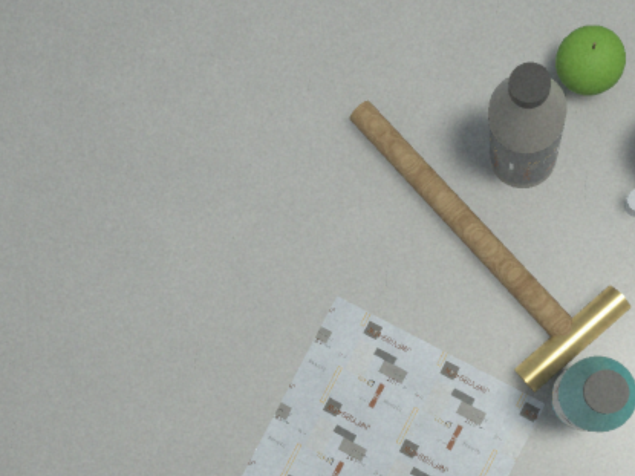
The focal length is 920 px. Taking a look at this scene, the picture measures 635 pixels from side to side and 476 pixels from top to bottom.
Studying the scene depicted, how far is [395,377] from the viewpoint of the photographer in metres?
0.816

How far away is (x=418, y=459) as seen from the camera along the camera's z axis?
31.39 inches

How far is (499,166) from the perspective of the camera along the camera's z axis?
789 mm

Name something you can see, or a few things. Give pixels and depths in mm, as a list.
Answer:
- bottle (594,395): 613 mm

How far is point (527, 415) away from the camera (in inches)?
30.97

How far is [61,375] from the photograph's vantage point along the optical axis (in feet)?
2.881

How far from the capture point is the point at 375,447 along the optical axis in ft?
2.647
